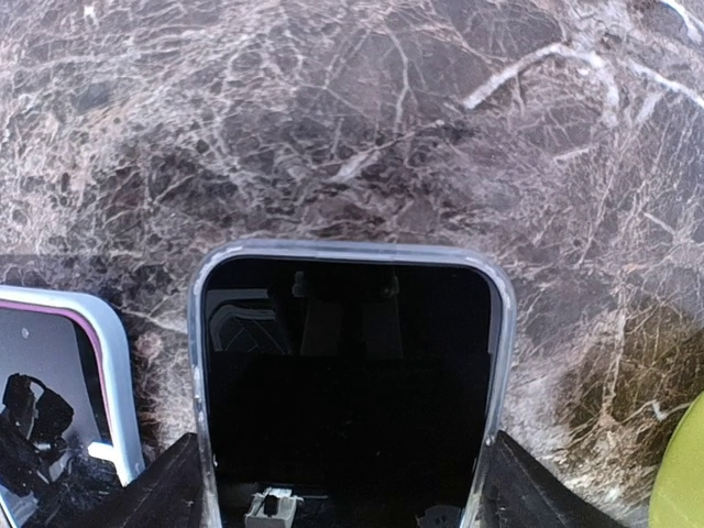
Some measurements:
- Distance of the spot at (400,169) from camera < 2 in?
- No.
- What's the distance to the spot at (53,343) from the camera position?
- 3.2 in.
- Not the pixel distance, the real one: how far is the spot at (536,267) from the spot at (127,275)?
- 4.4 in.
- how far is the spot at (53,343) from the spot at (61,404) in real life
- 0.7 in.
- Is the spot at (459,293) more than 2.4 in from where the picture was taken?
- Yes.
- If I'm looking through this camera, how far away is the spot at (61,404)?
- 3.2 in.
